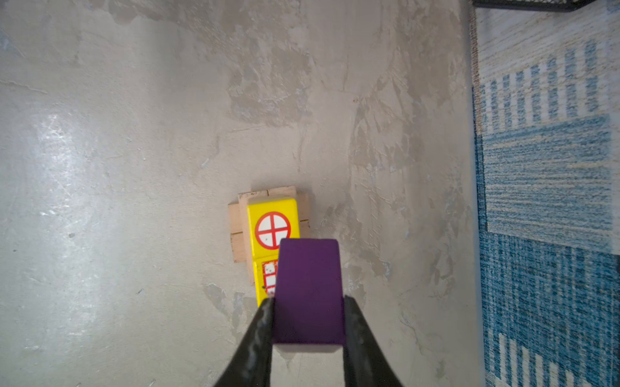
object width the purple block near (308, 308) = 3cm
